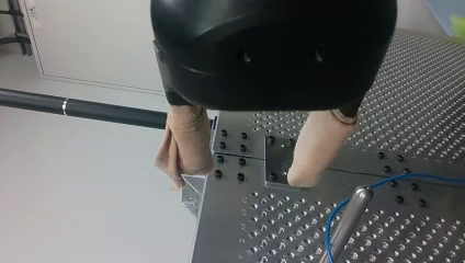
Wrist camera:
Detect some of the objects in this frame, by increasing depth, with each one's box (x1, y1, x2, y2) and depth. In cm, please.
- silver metal rod: [320, 186, 373, 263], 21.8 cm
- black pole: [0, 88, 167, 129], 56.1 cm

